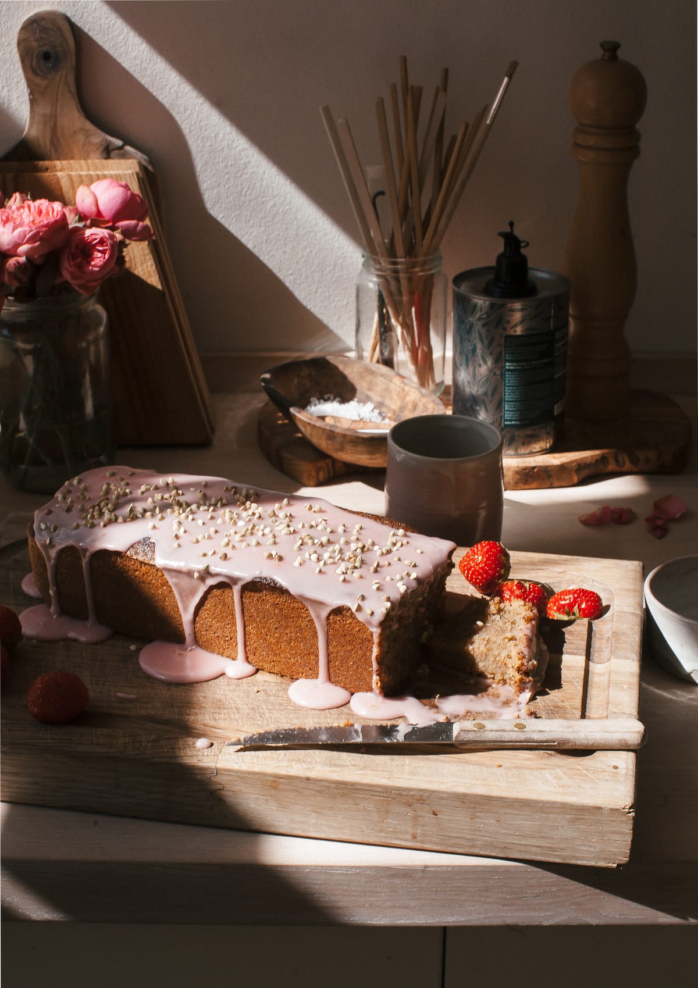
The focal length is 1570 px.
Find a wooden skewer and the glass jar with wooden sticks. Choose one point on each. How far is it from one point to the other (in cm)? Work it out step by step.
Wooden skewer: at (474, 154), depth ≈ 112.1 cm
Glass jar with wooden sticks: at (409, 223), depth ≈ 115.2 cm
Gap across the image ≈ 6.3 cm
Depth gap = 115.2 - 112.1 = 3.1 cm
Distance = sqrt(gap across the image^2 + depth gap^2) = sqrt(6.3^2 + 3.1^2) = 7.0 cm
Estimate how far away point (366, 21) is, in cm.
114.6
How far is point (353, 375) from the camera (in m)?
1.168
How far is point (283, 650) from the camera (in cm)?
92.4
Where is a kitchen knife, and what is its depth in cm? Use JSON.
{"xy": [465, 735], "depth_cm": 85.6}
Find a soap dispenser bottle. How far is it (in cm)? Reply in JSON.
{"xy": [512, 348], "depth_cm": 109.8}
